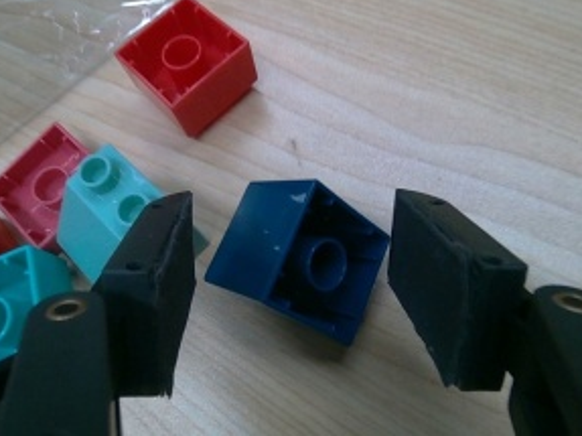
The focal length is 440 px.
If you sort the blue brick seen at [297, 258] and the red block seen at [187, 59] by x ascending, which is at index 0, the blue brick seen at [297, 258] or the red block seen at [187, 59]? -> the red block
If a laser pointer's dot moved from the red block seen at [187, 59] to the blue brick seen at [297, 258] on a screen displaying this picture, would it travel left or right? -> right
